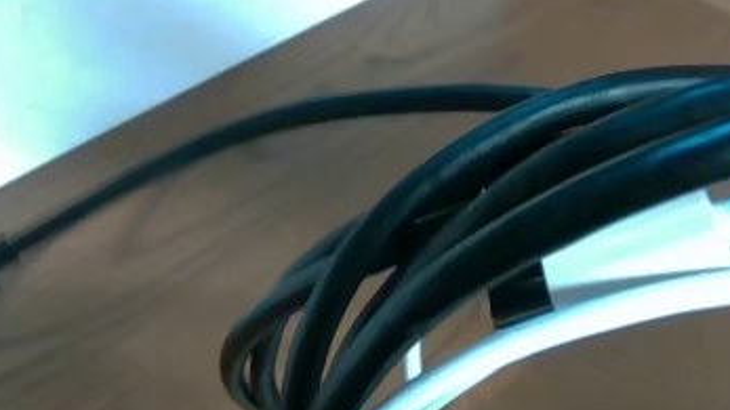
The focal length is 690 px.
| farther from viewpoint the spot at pixel (535, 337) vs the spot at pixel (386, 53) | The spot at pixel (386, 53) |
| the spot at pixel (49, 17) observed depth | 0.435m |
| farther one between the spot at pixel (106, 366) and the spot at pixel (70, 219) | The spot at pixel (70, 219) |
| the spot at pixel (55, 116) distance from lens | 0.482m |
| the spot at pixel (556, 390) distance from lens | 0.440m |
| straight-line distance the spot at pixel (55, 116) to the spot at pixel (535, 337) | 0.484m |
